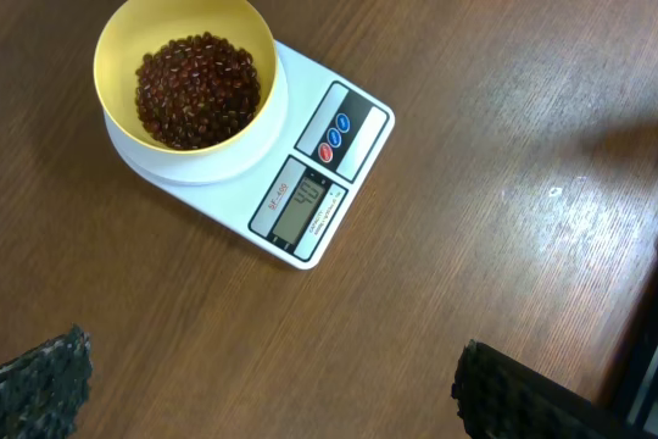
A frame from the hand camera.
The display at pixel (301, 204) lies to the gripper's right.
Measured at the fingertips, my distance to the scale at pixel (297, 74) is 27 centimeters.
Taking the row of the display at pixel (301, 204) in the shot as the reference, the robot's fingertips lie below it.
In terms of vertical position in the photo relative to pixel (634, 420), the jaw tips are further up.
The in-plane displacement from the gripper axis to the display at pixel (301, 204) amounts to 2 centimeters to the right and 5 centimeters down.
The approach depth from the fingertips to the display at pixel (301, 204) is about 22 centimeters.
